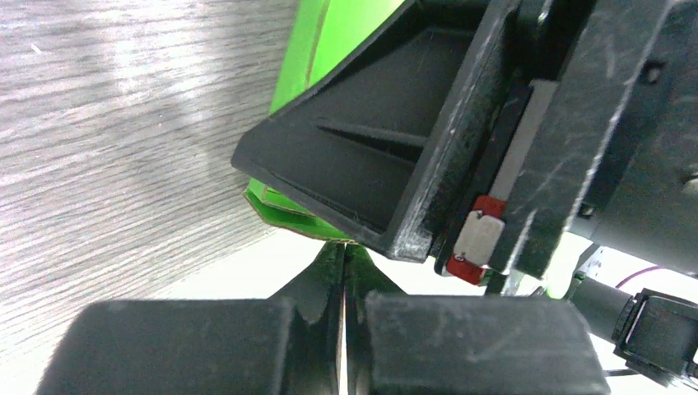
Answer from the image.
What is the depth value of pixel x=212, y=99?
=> about 12.6 cm
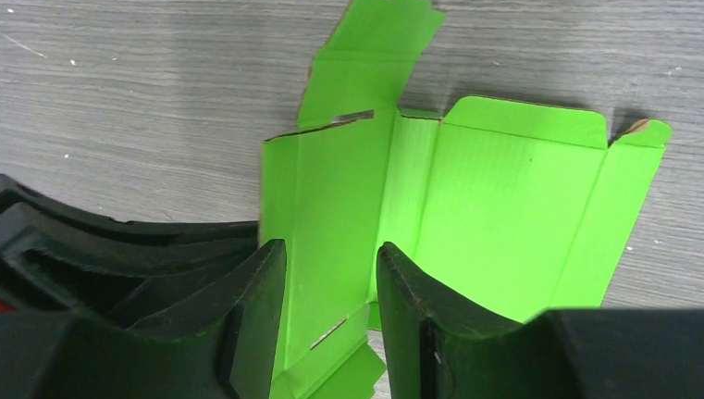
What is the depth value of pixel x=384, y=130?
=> about 20.1 cm
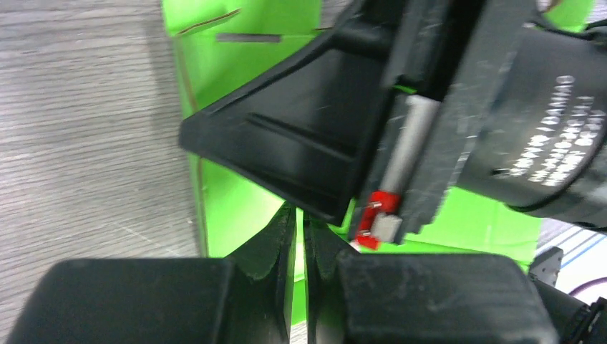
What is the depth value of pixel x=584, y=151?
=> about 8.3 cm
